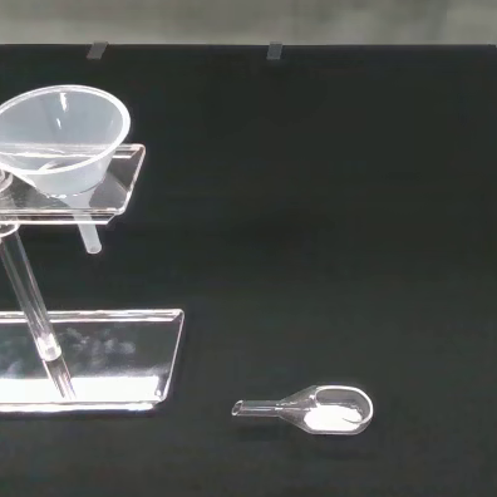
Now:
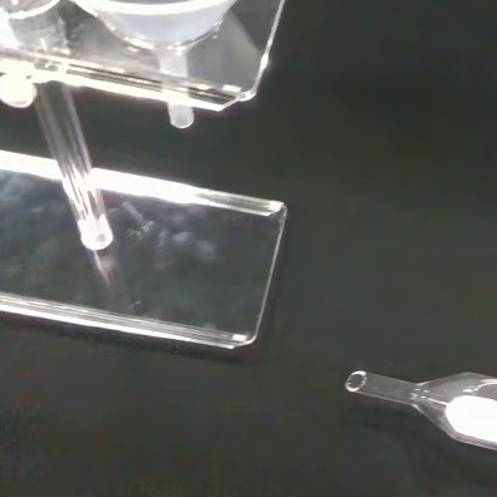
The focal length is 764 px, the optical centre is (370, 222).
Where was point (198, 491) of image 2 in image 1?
[133, 496]
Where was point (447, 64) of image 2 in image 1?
[295, 204]
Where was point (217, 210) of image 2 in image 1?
[134, 322]
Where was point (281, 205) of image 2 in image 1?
[180, 311]
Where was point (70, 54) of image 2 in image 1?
[18, 207]
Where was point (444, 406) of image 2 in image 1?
[299, 410]
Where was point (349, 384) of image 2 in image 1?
[233, 411]
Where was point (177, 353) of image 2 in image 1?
[112, 415]
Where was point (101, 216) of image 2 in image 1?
[49, 334]
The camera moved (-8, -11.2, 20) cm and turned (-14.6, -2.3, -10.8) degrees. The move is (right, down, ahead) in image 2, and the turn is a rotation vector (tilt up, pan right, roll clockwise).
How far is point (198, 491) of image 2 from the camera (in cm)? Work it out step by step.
Match in image 1: (133, 496)
Lens distortion: small
Corrected for the turn = (133, 496) rotated by (14.6, 2.3, 10.8) degrees = (150, 247)
Disparity in y = 247 − 491 = -244 px
Pixels from centre = 247 − 222 = 25 px
Depth = (focal length × move down − pixels from centre × move ahead) ÷ disparity = (764 × (-11.2) − 25 × 20) ÷ (-244) = (-8556.8 − 500) ÷ (-244) = -9056.8 ÷ (-244) = 37.1 cm
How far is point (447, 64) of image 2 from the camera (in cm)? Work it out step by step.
Match in image 1: (295, 204)
Lens distortion: small
Corrected for the turn = (295, 204) rotated by (14.6, 2.3, 10.8) degrees = (347, -6)
Disparity in x = 347 − 447 = -100 px
Pixels from centre = 347 − 370 = -23 px
Depth = (focal length × move right − pixels from centre × move ahead) ÷ disparity = (764 × (-8) − (-23) × 20) ÷ (-100) = (-6112 − (-460)) ÷ (-100) = -5652 ÷ (-100) = 56.5 cm
